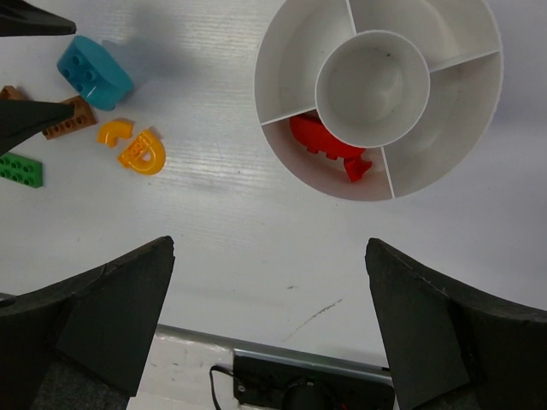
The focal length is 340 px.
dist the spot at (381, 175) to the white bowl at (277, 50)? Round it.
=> around 5 in
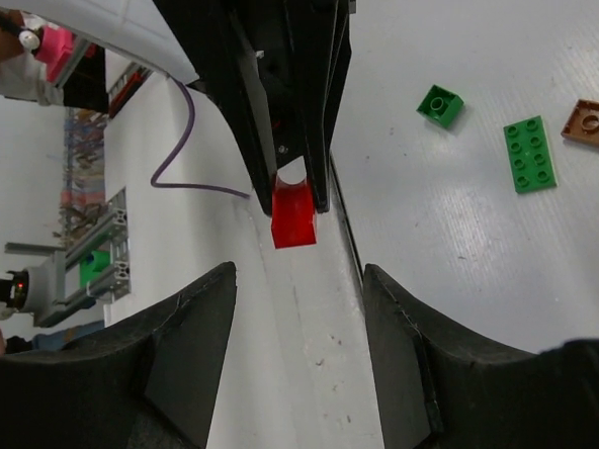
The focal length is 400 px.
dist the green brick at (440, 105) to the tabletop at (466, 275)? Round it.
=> around 7 in
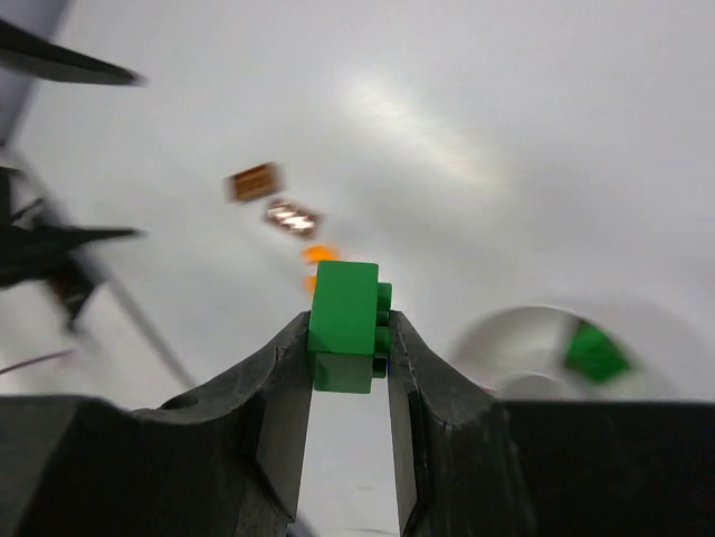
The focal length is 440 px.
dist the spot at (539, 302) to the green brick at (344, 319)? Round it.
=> around 12 in
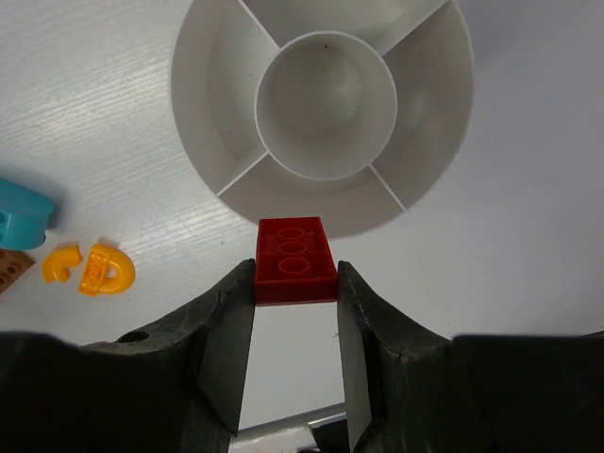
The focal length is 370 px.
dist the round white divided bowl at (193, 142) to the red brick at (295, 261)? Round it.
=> around 4 in
